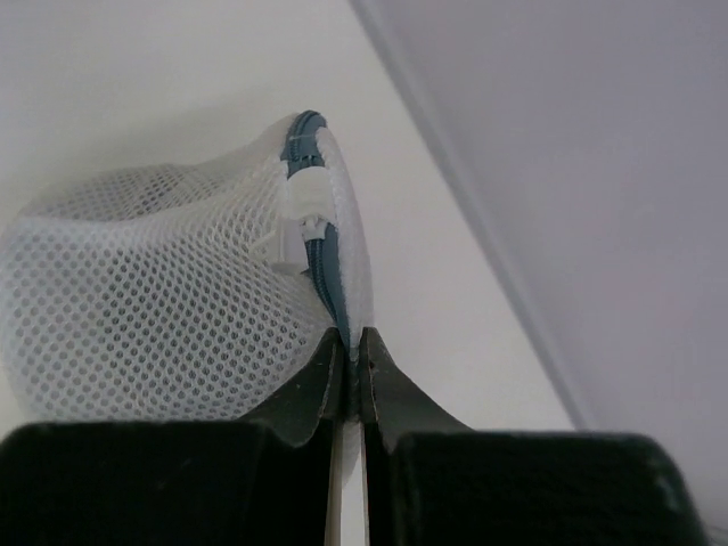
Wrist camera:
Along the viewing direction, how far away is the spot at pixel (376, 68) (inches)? About 18.3 inches
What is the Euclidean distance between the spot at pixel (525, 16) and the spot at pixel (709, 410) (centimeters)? About 40.3 centimeters
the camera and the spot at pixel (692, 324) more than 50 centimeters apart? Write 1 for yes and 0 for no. 0
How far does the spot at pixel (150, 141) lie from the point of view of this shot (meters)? About 0.353 meters
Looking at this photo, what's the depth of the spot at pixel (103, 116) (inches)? About 13.3 inches
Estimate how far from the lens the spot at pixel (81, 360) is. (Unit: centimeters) About 15.3 centimeters
